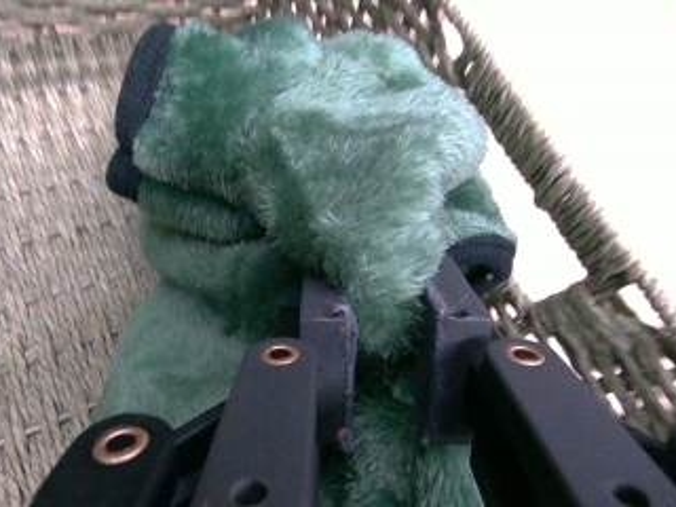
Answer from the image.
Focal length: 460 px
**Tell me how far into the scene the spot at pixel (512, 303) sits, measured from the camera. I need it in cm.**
17.5

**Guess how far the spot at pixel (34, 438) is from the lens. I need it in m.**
0.164

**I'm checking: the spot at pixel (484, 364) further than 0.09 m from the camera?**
no

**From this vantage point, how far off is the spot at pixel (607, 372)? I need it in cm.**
14.7

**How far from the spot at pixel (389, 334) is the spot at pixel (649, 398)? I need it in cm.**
10.0

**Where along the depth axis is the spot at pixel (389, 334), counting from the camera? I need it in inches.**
3.5

